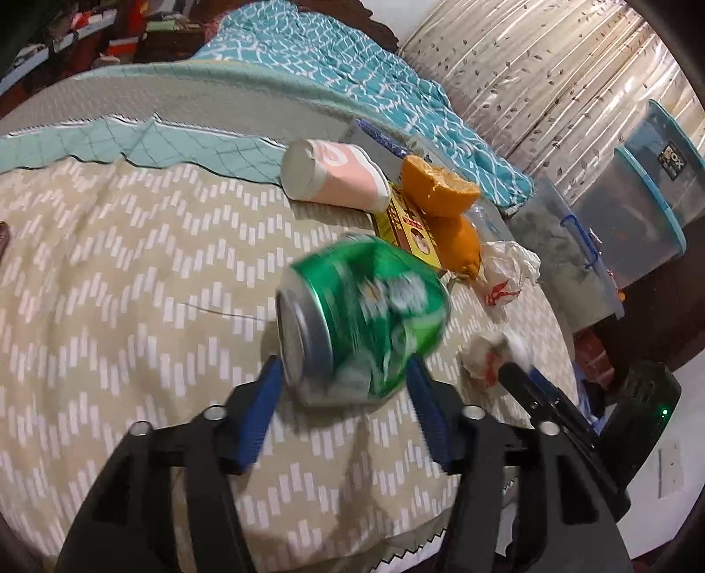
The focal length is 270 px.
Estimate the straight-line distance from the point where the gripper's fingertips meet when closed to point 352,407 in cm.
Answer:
4.3

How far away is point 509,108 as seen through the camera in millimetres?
1102

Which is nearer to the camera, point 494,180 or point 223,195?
point 223,195

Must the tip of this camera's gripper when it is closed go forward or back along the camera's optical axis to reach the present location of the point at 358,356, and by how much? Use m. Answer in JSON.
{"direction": "back", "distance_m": 0.019}

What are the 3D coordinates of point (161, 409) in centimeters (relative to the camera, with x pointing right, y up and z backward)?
(-9.1, -5.6, -10.3)

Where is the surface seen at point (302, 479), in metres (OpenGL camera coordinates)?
(-0.023, -0.100, -0.121)

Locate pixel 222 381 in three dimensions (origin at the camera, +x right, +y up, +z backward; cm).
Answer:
(-6.5, -4.5, -12.7)

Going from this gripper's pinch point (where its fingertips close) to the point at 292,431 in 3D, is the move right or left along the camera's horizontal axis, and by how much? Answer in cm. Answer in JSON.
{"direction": "left", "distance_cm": 2.9}

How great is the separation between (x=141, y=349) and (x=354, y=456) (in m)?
0.135

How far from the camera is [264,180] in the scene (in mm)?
221

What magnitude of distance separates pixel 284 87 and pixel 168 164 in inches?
13.86

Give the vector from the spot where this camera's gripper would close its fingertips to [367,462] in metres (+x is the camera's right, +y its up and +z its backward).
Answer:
(0.014, -0.067, -0.012)

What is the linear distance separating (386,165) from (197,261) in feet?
0.891

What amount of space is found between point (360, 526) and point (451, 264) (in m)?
0.272

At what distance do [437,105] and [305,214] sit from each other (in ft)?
4.677

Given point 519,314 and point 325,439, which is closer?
point 325,439

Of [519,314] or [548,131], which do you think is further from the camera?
[548,131]

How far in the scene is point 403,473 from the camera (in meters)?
0.149

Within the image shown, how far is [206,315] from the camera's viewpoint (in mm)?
139

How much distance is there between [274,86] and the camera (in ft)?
1.233

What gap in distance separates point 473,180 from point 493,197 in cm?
8.9

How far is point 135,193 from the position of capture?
14.4 centimetres

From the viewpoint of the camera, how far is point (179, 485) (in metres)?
0.088

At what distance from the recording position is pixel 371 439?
152 millimetres

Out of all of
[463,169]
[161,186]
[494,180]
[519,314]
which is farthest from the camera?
[494,180]

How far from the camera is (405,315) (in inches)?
4.75

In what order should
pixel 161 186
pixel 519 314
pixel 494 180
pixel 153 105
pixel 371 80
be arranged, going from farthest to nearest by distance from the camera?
pixel 371 80 → pixel 494 180 → pixel 519 314 → pixel 153 105 → pixel 161 186
